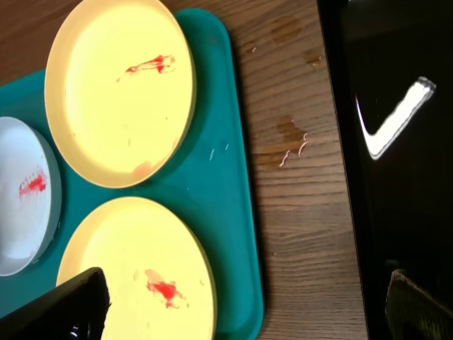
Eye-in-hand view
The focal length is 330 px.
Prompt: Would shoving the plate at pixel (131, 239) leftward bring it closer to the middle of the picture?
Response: no

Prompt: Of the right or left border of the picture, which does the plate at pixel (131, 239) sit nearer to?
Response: left

